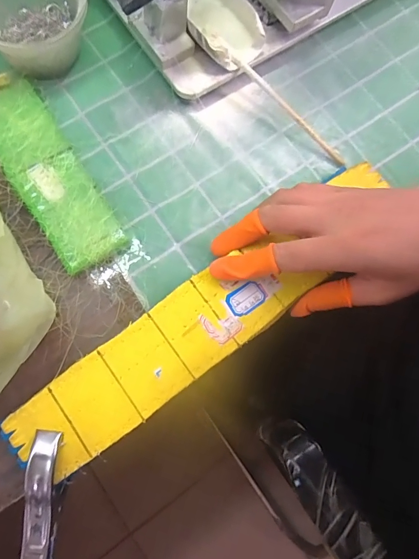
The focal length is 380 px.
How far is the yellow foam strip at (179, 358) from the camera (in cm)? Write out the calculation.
Endpoints: (54, 481), (326, 275)
Physical size ≈ 25.6 cm
Size in the image = √((326 - 54)² + (481 - 275)²) = 341 px
Depth = focal length · physical size / size in the image = 380 · 25.6 / 341 = 28.5 cm
